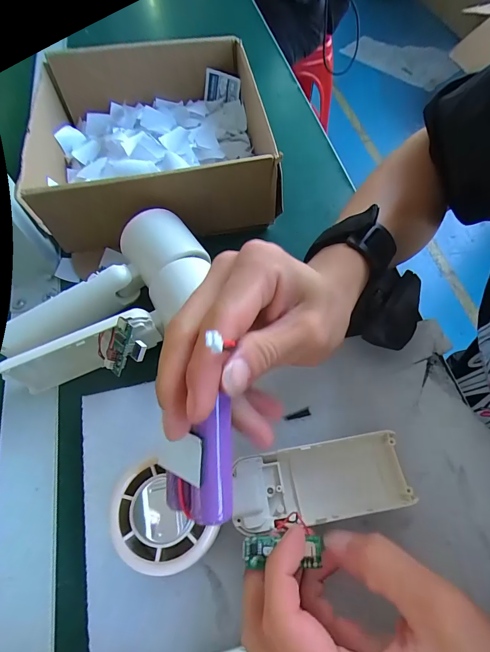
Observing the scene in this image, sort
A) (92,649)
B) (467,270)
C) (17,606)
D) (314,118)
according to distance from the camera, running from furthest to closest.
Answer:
(467,270)
(314,118)
(17,606)
(92,649)

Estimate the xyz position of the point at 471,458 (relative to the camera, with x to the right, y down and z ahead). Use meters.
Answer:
(0.152, 0.089, 0.224)

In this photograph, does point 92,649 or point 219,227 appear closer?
point 92,649

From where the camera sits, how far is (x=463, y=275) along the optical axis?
1123 millimetres

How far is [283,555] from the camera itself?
0.491 feet

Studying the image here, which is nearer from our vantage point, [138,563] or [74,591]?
[138,563]

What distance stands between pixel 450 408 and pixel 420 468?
49mm

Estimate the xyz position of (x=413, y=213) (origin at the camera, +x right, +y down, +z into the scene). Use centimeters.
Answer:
(13.3, -8.9, 27.5)

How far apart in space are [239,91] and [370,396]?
1.144 ft

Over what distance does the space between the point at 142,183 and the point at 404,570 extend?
0.952ft

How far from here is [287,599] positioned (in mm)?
137

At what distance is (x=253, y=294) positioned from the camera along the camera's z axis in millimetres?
144

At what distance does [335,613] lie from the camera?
0.17 m

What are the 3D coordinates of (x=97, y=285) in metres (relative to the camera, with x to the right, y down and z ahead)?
(-0.110, -0.030, 0.261)

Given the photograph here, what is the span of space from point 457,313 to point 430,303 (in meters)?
0.09

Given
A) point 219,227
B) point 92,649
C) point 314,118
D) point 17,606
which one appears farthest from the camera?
point 314,118

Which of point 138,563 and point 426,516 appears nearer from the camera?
point 138,563

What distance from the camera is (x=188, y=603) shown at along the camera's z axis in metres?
0.20

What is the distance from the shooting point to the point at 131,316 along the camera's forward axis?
0.801ft

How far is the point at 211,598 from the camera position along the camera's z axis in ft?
0.64

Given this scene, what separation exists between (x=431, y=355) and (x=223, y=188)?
0.22 meters

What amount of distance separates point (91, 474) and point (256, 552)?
0.12 meters

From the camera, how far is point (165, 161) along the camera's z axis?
33.8cm
